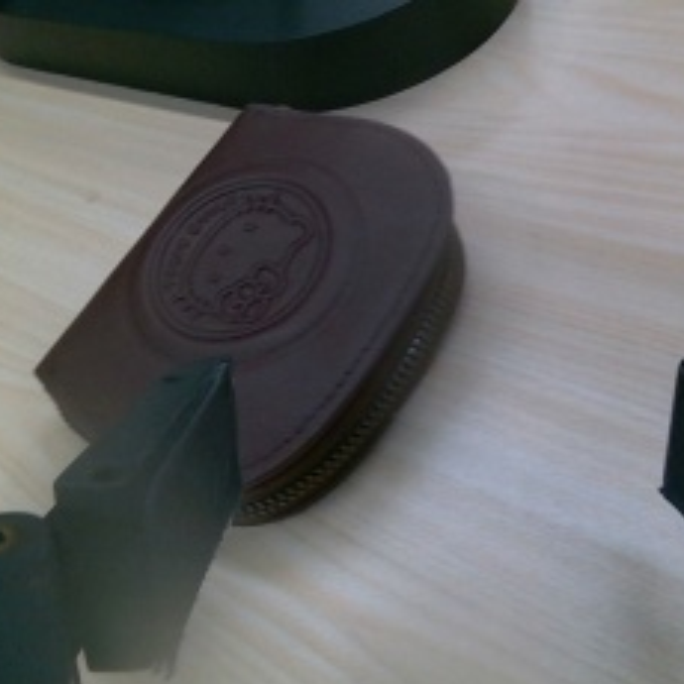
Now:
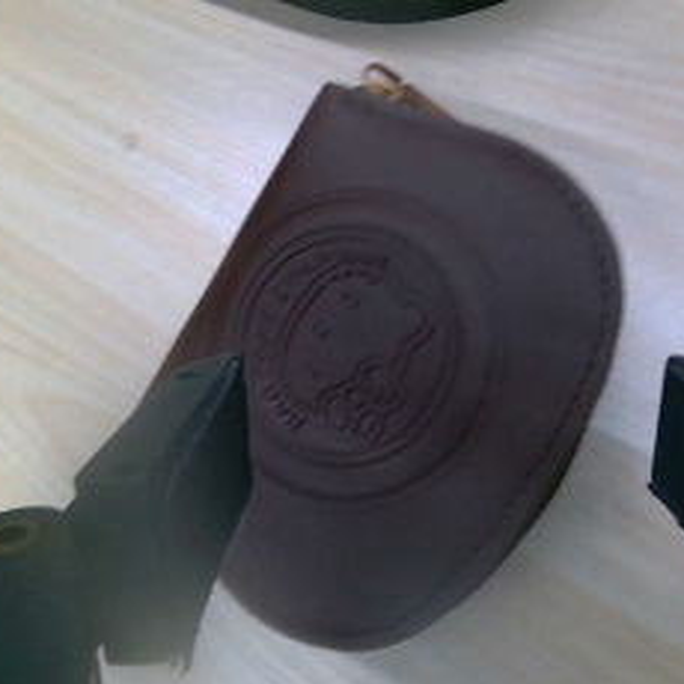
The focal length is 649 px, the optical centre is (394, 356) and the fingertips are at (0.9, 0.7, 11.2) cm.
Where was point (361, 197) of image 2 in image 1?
[264, 164]
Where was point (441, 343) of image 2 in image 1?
[317, 245]
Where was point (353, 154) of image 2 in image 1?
[261, 141]
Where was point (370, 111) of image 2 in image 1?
[277, 117]
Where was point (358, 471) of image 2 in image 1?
[244, 340]
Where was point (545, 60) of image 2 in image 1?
[418, 125]
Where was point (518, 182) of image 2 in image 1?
[379, 143]
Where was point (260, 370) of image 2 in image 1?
[169, 282]
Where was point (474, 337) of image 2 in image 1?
[342, 237]
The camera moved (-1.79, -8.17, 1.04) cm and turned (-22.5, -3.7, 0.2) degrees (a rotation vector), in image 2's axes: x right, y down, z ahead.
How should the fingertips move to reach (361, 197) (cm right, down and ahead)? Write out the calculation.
In image 1: (264, 164)
Lens distortion: small
Without the rotation = (264, 164) rotated by (22.5, 3.7, -0.2) degrees = (282, -164)
Parallax in y = -164 − 197 = -361 px
Pixels from centre = -164 − 356 = -520 px
Depth = (focal length × move down − pixels from centre × move ahead) / parallax = (649 × (-8.17) − (-520) × 1.04) / (-361) = (-5302.33 − (-540.8)) / (-361) = -4761.53 / (-361) = 13.2 cm
Right of the camera = (x − centre x) × depth / focal length = (361 − 394) × 13.2 / 649 = -0.7 cm
Down from the camera = (y − centre y) × depth / focal length = (197 − 356) × 13.2 / 649 = -3.2 cm
Offset = (right, down, depth) − fingertips = (-0.7, -3.2, 13.2) − (0.9, 0.7, 11.2) = (-1.6, -3.9, 2.0) cm
Is that point where the fingertips would close? no
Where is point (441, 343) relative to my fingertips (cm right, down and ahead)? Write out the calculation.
In image 1: (317, 245)
Lens distortion: small
Without the rotation = (317, 245) rotated by (22.5, 3.7, -0.2) degrees = (350, -51)
Parallax in y = -51 − 343 = -394 px
Pixels from centre = -51 − 356 = -407 px
Depth = (focal length × move down − pixels from centre × move ahead) / parallax = (649 × (-8.17) − (-407) × 1.04) / (-394) = (-5302.33 − (-423.28)) / (-394) = -4879.05 / (-394) = 12.4 cm
Right of the camera = (x − centre x) × depth / focal length = (441 − 394) × 12.4 / 649 = 0.9 cm
Down from the camera = (y − centre y) × depth / focal length = (343 − 356) × 12.4 / 649 = -0.2 cm
Offset = (right, down, depth) − fingertips = (0.9, -0.2, 12.4) − (0.9, 0.7, 11.2) = (0.0, -0.9, 1.2) cm
Is that point where the fingertips would close? maybe
